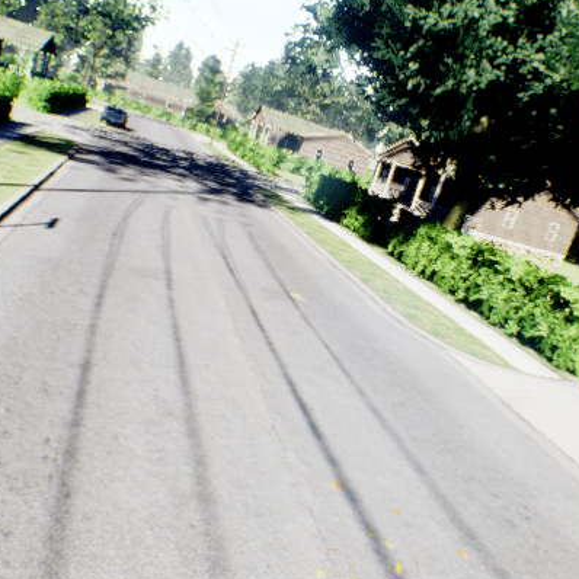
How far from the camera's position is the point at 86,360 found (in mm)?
6326

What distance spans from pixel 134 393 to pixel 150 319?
2.13m

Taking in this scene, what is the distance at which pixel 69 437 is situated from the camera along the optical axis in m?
5.00

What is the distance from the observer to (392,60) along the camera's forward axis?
45.3 feet

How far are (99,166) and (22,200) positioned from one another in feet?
27.7

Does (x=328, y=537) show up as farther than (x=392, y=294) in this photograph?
No

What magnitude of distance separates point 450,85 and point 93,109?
5003 centimetres

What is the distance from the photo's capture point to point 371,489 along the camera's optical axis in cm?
540

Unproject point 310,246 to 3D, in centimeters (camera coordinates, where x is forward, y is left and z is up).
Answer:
(1692, -84, 163)

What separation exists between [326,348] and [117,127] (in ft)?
128

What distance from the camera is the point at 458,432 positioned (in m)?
7.06

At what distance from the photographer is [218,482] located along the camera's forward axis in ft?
16.2

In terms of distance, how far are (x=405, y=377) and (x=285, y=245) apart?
845 cm

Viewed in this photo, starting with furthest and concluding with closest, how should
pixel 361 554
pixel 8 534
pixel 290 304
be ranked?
pixel 290 304 → pixel 361 554 → pixel 8 534

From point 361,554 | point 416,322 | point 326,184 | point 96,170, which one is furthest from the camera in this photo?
point 326,184

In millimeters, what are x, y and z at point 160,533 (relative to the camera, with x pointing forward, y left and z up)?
(4251, 1025, -1974)

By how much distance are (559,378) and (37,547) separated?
1035 cm

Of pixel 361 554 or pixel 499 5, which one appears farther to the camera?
pixel 499 5

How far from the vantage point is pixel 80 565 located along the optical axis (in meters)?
3.84

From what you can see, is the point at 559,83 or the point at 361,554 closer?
the point at 361,554

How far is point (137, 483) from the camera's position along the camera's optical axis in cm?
467

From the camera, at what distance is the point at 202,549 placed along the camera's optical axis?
4207 mm

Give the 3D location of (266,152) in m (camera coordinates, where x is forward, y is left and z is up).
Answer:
(40.06, 1.84, 12.17)
